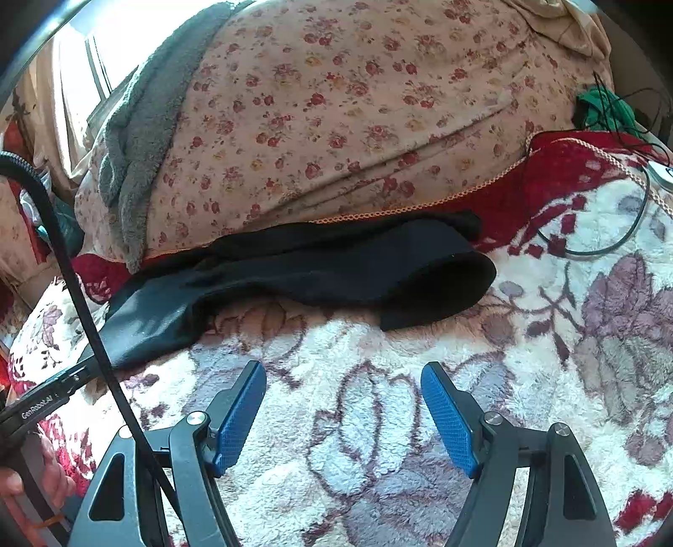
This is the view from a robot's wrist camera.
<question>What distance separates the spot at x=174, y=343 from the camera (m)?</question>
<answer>0.246 metres</answer>
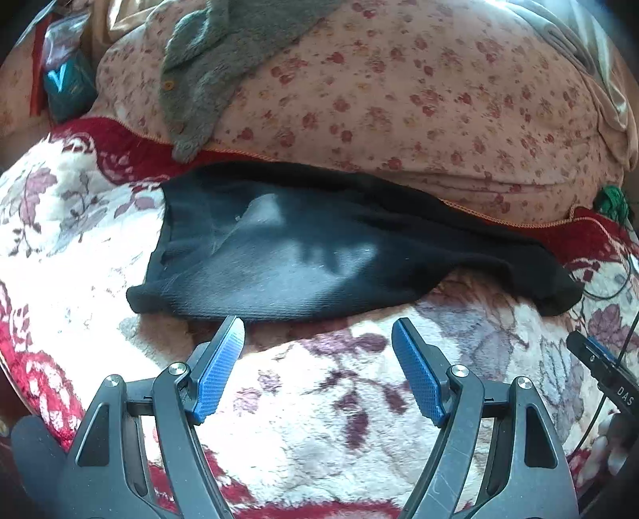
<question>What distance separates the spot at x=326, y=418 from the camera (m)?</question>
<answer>0.135 metres</answer>
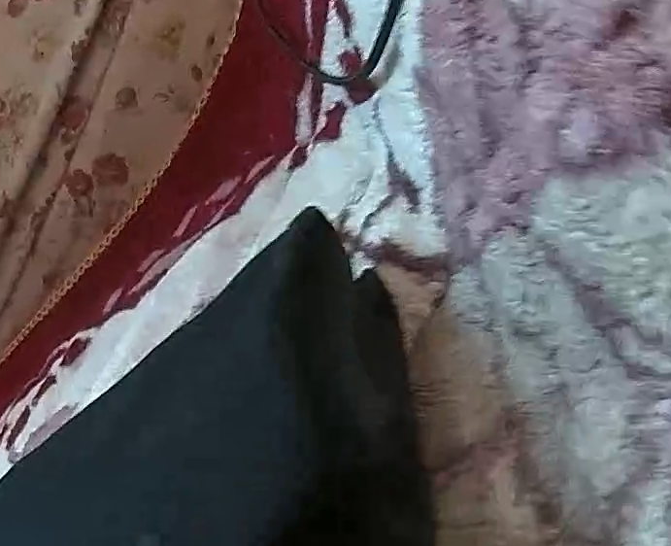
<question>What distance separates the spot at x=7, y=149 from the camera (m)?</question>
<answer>0.382 metres</answer>
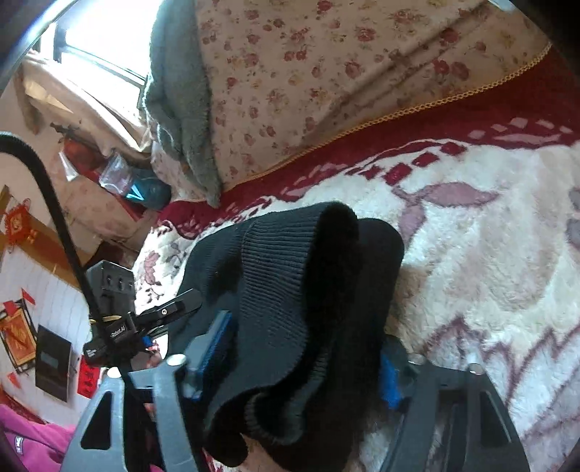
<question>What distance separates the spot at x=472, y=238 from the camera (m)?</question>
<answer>0.090 metres</answer>
